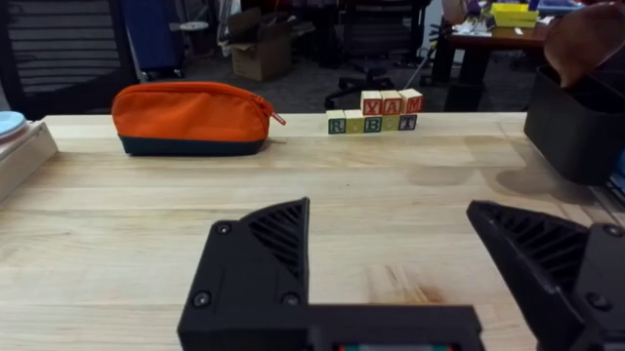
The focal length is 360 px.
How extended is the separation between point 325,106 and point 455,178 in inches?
89.45

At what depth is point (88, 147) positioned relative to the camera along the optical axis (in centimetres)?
57.1

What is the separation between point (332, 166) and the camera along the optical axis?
0.522 metres

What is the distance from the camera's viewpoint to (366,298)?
0.340 meters

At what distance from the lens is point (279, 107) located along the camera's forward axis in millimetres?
2724

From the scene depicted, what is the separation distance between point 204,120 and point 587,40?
46.5 cm

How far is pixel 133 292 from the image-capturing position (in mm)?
349

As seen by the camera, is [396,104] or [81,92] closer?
[396,104]

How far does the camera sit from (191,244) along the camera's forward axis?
0.400 m

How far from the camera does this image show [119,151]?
0.562m

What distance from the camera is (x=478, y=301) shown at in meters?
0.336

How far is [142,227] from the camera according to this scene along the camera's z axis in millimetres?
422

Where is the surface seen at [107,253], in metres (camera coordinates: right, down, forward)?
(-0.222, 0.081, 0.391)

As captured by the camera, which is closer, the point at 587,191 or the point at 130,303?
the point at 130,303

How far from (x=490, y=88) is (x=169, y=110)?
2.886 metres

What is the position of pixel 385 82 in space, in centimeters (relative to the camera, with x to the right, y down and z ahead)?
(61.6, -78.9, 289.8)

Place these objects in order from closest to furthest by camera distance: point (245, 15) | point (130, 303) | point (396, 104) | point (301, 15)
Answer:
point (130, 303)
point (396, 104)
point (245, 15)
point (301, 15)

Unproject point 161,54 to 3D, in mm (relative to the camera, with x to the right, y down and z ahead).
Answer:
(-1258, -1063, 3021)

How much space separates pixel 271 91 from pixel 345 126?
8.227ft

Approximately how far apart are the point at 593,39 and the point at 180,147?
0.515m

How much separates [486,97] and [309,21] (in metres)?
1.711

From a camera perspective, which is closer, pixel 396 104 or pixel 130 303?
pixel 130 303

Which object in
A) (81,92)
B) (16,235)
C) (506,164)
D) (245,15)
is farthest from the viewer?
(245,15)
